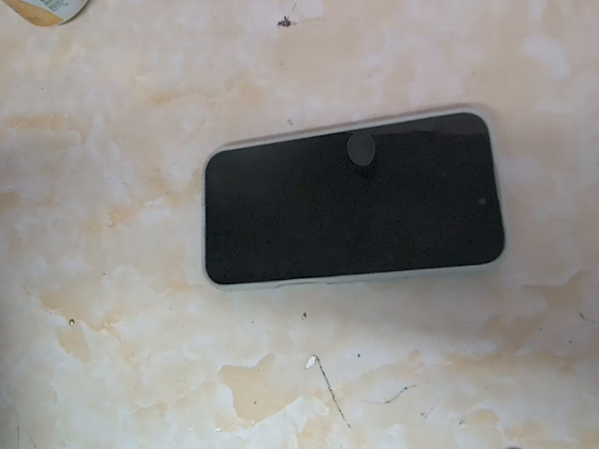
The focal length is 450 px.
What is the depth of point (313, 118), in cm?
24.7
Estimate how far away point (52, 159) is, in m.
0.290
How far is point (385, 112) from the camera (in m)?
0.237
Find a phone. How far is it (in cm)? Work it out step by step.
Pixel: (348, 202)
Endpoints: (204, 221), (497, 184)
Apparent span = sqrt((497 - 204)**2 + (221 - 184)**2) = 295 px
True span ~ 14.7 cm
Distance = focal length * true span / apparent span = 450 * 14.7 / 295 = 22.4 cm
